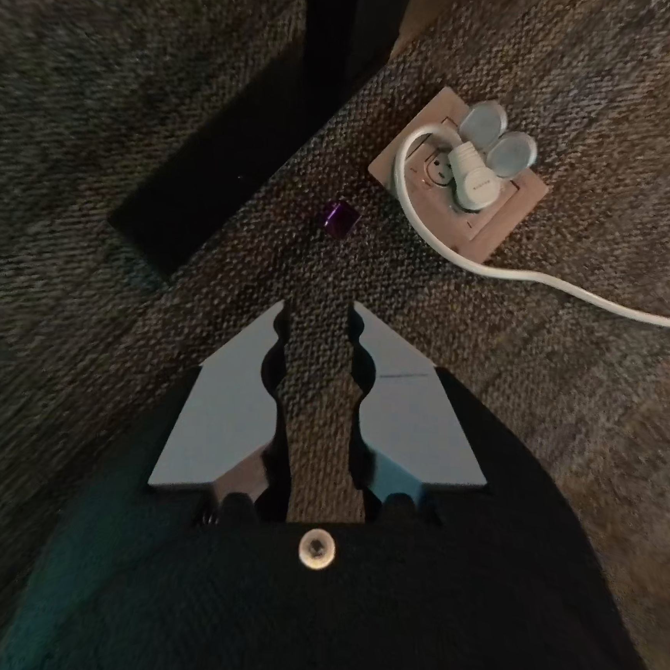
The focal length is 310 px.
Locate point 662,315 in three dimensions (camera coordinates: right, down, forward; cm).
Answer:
(36.3, -2.2, 36.8)

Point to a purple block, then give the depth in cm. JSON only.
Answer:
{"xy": [340, 219], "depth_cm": 31.8}

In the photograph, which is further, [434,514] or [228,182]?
[228,182]

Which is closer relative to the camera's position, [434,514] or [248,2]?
[434,514]

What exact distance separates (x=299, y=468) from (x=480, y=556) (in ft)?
0.956

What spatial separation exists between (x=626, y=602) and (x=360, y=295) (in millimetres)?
453

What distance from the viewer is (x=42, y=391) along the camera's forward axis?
0.934ft

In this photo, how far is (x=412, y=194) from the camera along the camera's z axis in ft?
1.063

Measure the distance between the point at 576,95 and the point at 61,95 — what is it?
20.80 inches

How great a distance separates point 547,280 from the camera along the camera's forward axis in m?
0.342

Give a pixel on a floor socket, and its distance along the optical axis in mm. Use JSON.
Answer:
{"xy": [512, 218], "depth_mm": 337}

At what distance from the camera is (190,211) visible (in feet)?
0.984

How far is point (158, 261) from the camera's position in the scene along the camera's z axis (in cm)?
29.7

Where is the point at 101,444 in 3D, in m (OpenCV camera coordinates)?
(-0.228, 0.106, 0.292)

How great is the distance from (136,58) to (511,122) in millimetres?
388

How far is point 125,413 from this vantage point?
11.61 inches

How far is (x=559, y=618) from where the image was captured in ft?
0.151

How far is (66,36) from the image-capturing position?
11.13 inches
